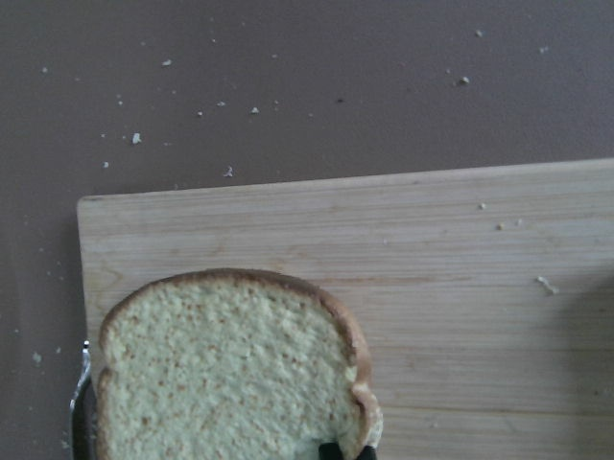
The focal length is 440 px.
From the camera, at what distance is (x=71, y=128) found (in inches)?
8.33

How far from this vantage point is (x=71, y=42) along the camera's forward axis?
0.210 meters

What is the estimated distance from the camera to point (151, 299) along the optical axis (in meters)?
0.158

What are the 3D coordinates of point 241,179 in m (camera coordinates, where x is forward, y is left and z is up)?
(0.195, 0.029, 0.021)

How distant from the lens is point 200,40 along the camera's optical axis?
0.643 ft

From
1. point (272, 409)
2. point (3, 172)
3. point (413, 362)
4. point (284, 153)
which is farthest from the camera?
point (3, 172)

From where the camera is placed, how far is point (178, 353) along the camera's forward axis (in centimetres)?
15.5

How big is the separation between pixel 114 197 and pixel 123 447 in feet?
0.319

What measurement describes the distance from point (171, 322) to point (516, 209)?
0.424 ft

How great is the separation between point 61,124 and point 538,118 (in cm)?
21.1

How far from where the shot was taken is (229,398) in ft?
0.494

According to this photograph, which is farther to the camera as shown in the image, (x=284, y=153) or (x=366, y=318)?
(x=284, y=153)

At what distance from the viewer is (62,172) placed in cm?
21.4

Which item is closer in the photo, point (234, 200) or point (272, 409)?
point (272, 409)

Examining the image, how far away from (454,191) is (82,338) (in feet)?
0.604

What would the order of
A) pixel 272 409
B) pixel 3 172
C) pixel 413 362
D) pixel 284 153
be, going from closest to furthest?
pixel 272 409 → pixel 413 362 → pixel 284 153 → pixel 3 172

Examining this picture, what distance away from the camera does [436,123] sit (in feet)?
0.579

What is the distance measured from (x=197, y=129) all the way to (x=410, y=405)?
14.5 centimetres

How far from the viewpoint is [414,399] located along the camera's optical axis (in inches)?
6.60

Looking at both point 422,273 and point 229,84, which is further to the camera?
point 229,84

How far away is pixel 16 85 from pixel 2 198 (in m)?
0.057

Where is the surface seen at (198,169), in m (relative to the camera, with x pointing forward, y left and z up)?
(0.199, 0.049, 0.027)

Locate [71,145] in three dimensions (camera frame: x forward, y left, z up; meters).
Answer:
(0.212, 0.113, 0.040)
